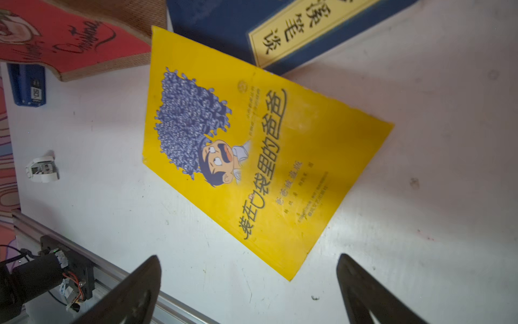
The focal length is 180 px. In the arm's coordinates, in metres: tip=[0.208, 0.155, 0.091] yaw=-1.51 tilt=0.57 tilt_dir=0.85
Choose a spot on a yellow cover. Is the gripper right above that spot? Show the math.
Yellow cover: at (263, 150)
Where the gripper would land: (284, 218)
Offset right in the image ≈ -0.016 m
Offset up in the image ≈ 0.055 m
Image right, in the arm's axes = (cos(yaw), sin(yaw)) = (cos(-1.51), sin(-1.51)) = (0.061, -0.998)
Image up, in the arm's axes = (-sin(yaw), cos(yaw)) = (0.998, 0.061)
Move = offset right · image right + offset up · image up = -0.016 · (0.061, -0.998) + 0.055 · (0.998, 0.061) = (0.054, 0.019) m
New position = tip + move = (0.208, 0.155) + (0.054, 0.019) = (0.262, 0.174) m
Length of the move = √(0.054² + 0.019²) = 0.057 m
Lined up (within 0.02 m)? 0.057 ≥ 0.02, so no
